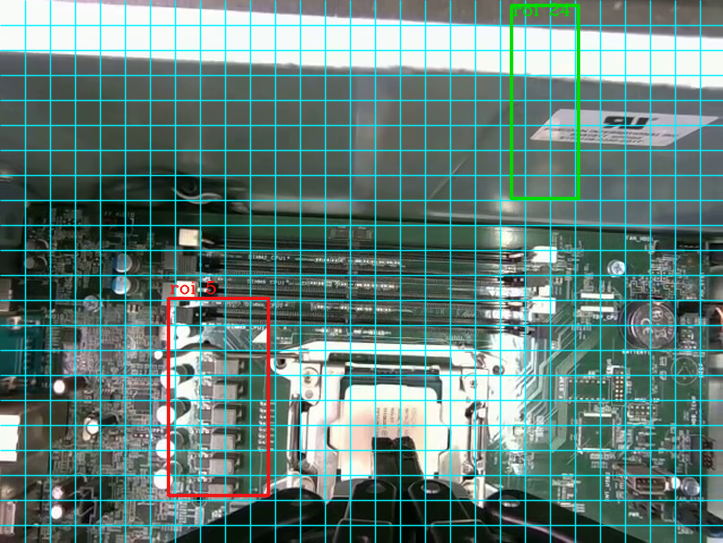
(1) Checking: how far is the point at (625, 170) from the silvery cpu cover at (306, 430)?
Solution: Approx. 0.146 m.
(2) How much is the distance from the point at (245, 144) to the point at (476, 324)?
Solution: Approx. 0.122 m.
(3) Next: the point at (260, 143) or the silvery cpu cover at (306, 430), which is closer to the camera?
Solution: The point at (260, 143).
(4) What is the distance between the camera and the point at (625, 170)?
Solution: Approx. 0.119 m.
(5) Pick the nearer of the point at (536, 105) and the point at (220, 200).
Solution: The point at (536, 105).
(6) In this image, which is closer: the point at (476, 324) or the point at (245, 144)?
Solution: The point at (245, 144).
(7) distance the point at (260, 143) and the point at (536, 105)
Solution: Approx. 0.071 m.
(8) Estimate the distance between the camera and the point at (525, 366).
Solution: Approx. 0.195 m.
